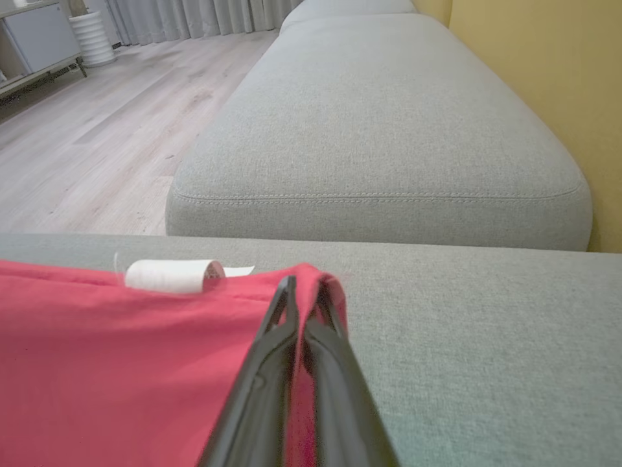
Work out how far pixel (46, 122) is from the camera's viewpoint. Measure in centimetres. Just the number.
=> 171.3
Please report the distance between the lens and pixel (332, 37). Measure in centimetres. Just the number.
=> 86.1
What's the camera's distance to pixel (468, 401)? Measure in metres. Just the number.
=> 0.152
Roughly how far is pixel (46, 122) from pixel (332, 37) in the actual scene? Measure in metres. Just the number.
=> 1.739
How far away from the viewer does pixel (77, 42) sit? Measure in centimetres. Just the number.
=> 229.0
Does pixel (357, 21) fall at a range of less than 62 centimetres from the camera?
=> no
